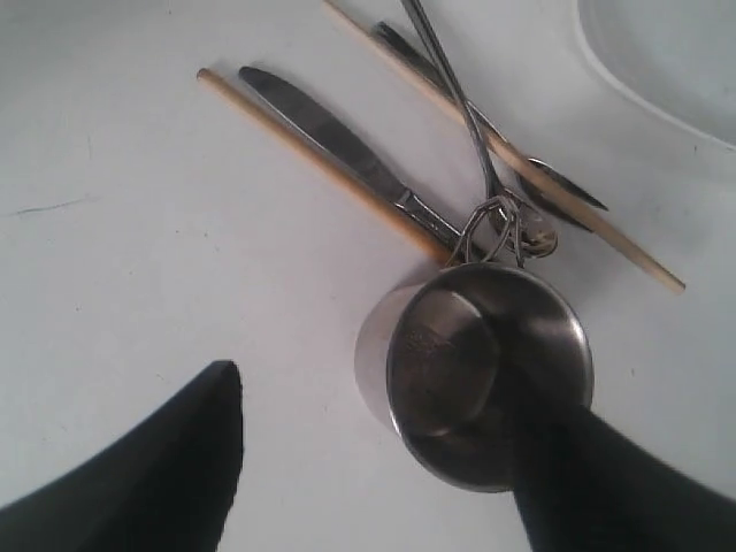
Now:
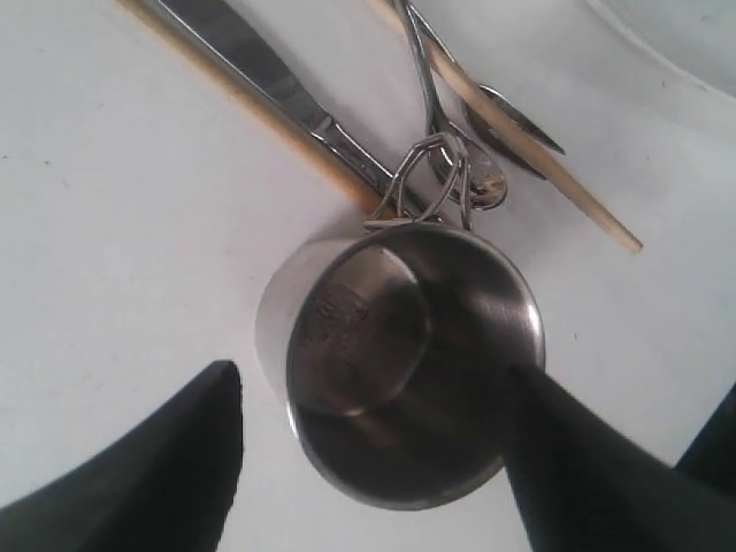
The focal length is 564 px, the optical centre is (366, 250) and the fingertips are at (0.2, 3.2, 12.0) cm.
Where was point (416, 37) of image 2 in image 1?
[474, 125]
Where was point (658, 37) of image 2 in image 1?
[684, 111]
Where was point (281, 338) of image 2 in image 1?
[380, 357]
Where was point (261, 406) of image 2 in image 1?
[360, 425]
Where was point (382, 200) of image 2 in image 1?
[452, 253]
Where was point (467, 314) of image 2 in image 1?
[528, 340]
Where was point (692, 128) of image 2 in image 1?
[725, 185]
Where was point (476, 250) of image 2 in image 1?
[529, 284]
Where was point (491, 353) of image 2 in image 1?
[549, 371]
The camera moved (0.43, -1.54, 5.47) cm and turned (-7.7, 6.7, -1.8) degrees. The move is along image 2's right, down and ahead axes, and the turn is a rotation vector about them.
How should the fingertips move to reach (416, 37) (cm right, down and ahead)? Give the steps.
In image 1: (474, 125)
Lens distortion: small, but there's too little parallax to triangulate reliably
Depth by eye ≈ 23.6 cm
Right of the camera = (x - centre x) × depth / focal length = (416 - 366) × 23.6 / 564 = 2.1 cm
Down from the camera = (y - centre y) × depth / focal length = (37 - 250) × 23.6 / 564 = -8.9 cm
Offset = (right, down, depth) - fingertips = (2.1, -8.9, 23.6) - (0.2, 3.2, 12.0) = (1.9, -12.1, 11.6) cm
If I closed now, would that point be between the fingertips? no
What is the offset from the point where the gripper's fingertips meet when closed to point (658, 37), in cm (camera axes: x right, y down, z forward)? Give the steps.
In image 1: (684, 111)
Lens distortion: small
Corrected for the turn = (684, 111) rotated by (7.7, -6.7, 1.8) degrees = (618, 47)
Shift in x = 618 - 658 = -40 px
Pixels from centre = 618 - 366 = 252 px
Depth = (focal length × move right - pixels from centre × move ahead) / shift = (564 × 0.43 - 252 × 5.47) / (-40) = (242.52 - 1378.44) / (-40) = -1135.92 / (-40) = 28.4 cm
Right of the camera ≈ 14.4 cm
Down from the camera ≈ -10.6 cm
Offset = (right, down, depth) - fingertips = (14.4, -10.6, 28.4) - (0.2, 3.2, 12.0) = (14.2, -13.8, 16.4) cm
If I closed now, would that point be between the fingertips? no
